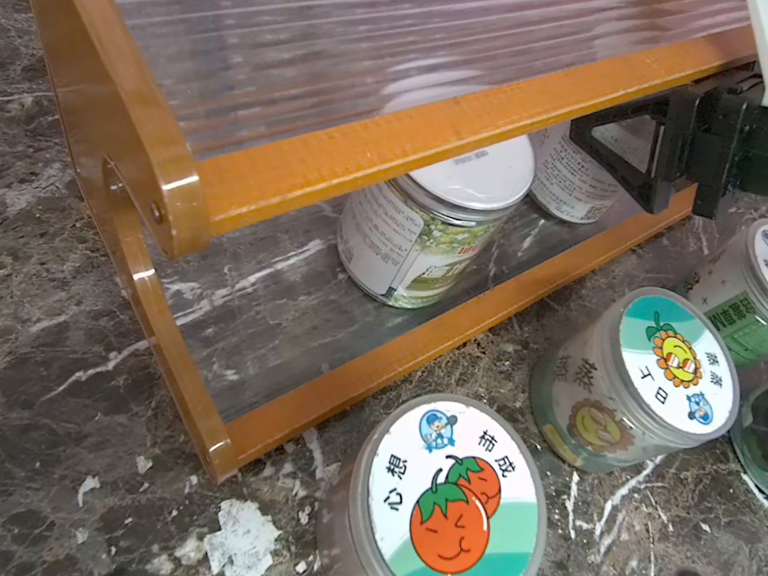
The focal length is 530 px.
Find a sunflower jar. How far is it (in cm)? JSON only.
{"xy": [633, 391], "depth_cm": 27.4}
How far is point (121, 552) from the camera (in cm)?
24.2
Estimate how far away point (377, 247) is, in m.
0.29
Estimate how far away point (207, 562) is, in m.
0.25
